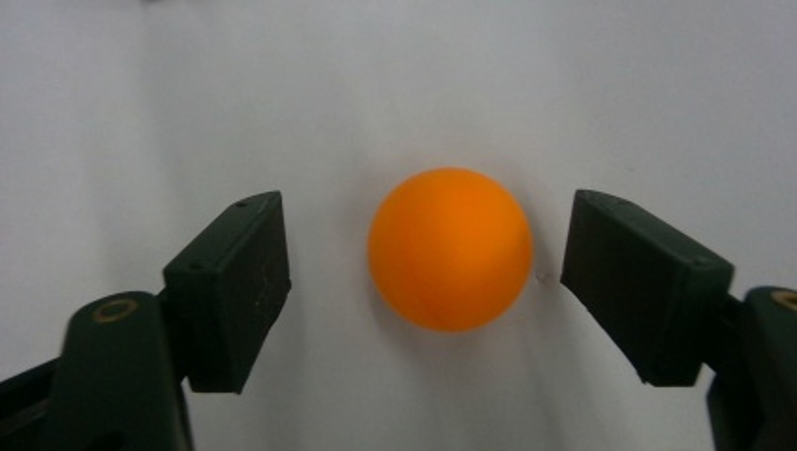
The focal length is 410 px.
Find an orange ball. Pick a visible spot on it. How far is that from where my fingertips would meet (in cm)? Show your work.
Where the fingertips would meet: at (430, 249), depth ≈ 11.2 cm
Orange ball: at (448, 250), depth ≈ 8.8 cm
Ahead = object depth - fingertip depth = 8.8 - 11.2 = -2.4 cm
Right of the fingertips ≈ 0.2 cm
Down from the fingertips ≈ -0.1 cm
Straight-line distance = sqrt(ahead^2 + right^2 + down^2) = sqrt((-2.4)^2 + 0.2^2 + (-0.1)^2) = 2.4 cm
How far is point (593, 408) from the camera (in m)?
0.11
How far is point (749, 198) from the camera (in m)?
0.12
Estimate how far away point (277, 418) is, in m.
0.12
